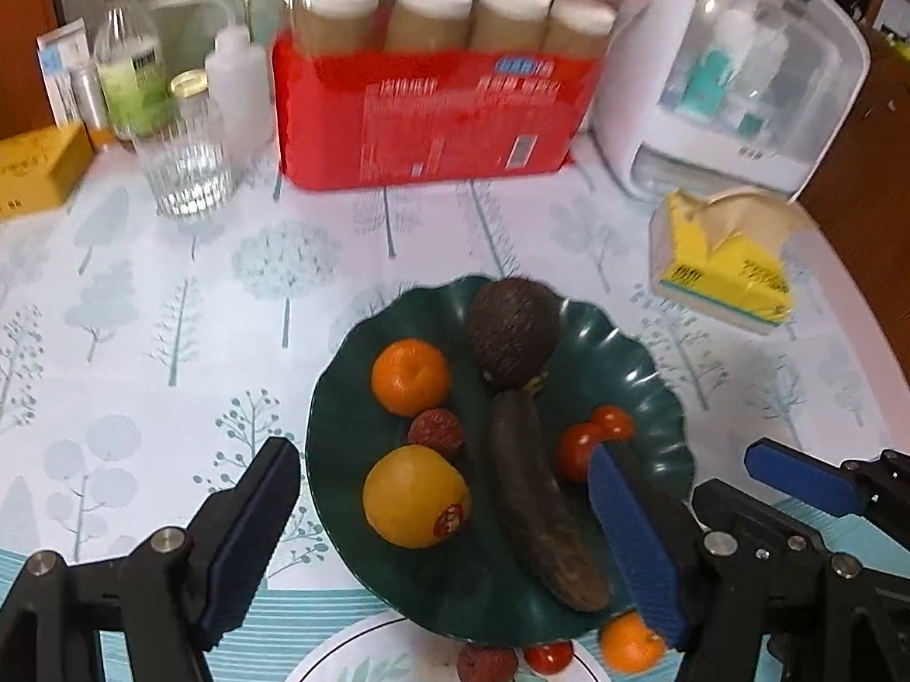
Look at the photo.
Tell me if the avocado at 512,327 would slide into a 10 centimetres opening without touching the sides. Reply YES or NO. YES
Before the grasp: does the orange at 409,372 fit within a 2 centimetres grip aperture? Reply YES or NO. NO
Looking at this photo, what's the depth of the tomato at 547,659? No need to be exact. Don't use digits. twenty centimetres
